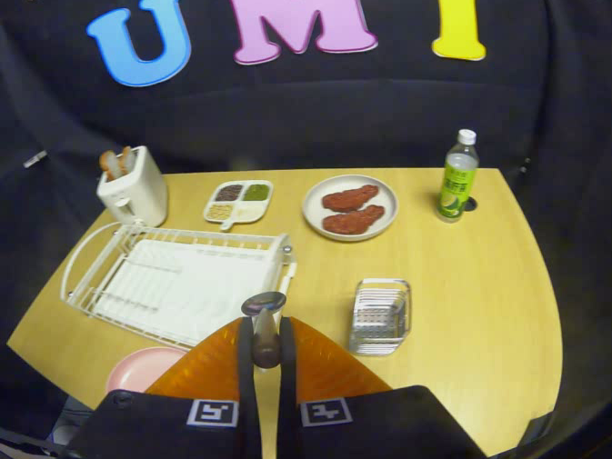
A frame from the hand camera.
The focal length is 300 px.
- What is the direct line distance between the spot at [132, 193] and the green-labelled bottle at [458, 176]?
- About 67.7 centimeters apart.
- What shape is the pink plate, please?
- The pink plate is round.
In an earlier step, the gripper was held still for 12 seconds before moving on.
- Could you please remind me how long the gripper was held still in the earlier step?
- The gripper was held still for 12 seconds.
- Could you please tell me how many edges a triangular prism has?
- Nine edges
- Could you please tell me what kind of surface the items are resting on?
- A light wooden tabletop
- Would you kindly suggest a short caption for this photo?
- Robot gripper over a kitchen-style table
- What's the z-distance of the green-labelled bottle at [458, 176] from the camera?
- 49.2 centimeters from the camera.
- Give the 3D distance separating the table at [480, 320] and the surface at [15, 230].
- Around 139.0 centimeters, point to point.
